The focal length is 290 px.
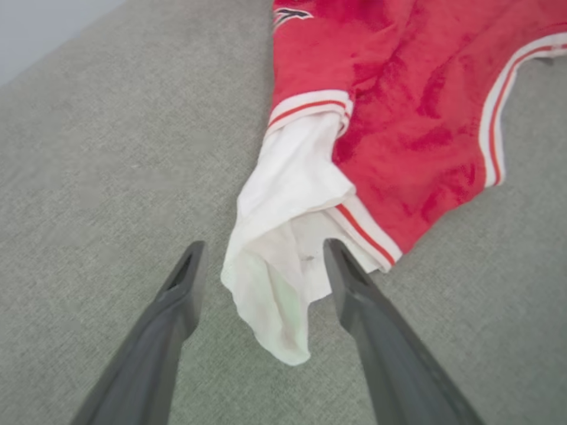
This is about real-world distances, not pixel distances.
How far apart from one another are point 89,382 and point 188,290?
13.2cm

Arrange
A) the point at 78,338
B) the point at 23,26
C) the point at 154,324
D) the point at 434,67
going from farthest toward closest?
the point at 23,26 > the point at 434,67 > the point at 78,338 > the point at 154,324

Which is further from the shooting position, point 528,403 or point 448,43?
point 448,43

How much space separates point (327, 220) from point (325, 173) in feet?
0.101

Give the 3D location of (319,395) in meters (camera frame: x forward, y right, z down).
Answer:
(0.156, 0.019, 0.097)

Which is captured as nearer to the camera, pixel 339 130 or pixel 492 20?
pixel 339 130

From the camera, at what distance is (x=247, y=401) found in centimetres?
15.2

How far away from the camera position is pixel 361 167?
177 millimetres

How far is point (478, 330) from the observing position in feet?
0.567

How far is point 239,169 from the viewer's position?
19.3 centimetres

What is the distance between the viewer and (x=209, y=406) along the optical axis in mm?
151

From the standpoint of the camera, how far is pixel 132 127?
0.208 m

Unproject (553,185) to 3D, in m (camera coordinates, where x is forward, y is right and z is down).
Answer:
(0.202, 0.184, -0.019)

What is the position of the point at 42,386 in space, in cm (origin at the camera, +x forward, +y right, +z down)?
(15.2, -13.4, 9.8)

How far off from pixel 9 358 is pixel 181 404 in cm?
10.8

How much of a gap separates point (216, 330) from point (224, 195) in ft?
0.264

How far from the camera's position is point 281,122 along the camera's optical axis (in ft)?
0.539

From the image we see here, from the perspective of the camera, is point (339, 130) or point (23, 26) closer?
point (339, 130)

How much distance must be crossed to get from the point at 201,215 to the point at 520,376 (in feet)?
0.689

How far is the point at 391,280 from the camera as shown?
17.5 cm

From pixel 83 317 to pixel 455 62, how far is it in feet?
0.957

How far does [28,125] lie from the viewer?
219mm

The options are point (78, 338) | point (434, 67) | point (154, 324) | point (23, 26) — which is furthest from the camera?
point (23, 26)
